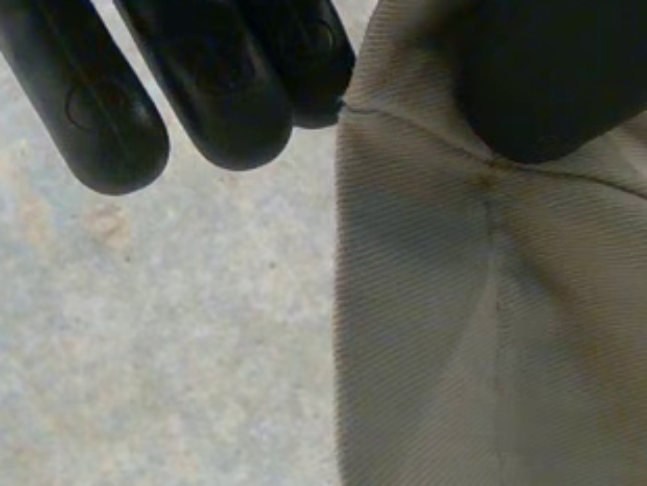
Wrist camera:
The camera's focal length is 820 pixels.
Can you tell how far the surface at (24, 453) is from the camera?
Options: 69.8 centimetres | 36.1 centimetres
-> 69.8 centimetres
Tell me the distance between the camera and the surface at (286, 338).
Options: 72.9 centimetres | 310.5 centimetres | 640.7 centimetres | 150.4 centimetres
-> 72.9 centimetres
How far is the surface at (53, 482) from me, looking through this camera?
Options: 147.6 centimetres | 310.7 centimetres | 70.1 centimetres
-> 70.1 centimetres
How far off is the surface at (236, 480) from the surface at (53, 482)?
Options: 15.3 centimetres | 10.4 centimetres
-> 15.3 centimetres
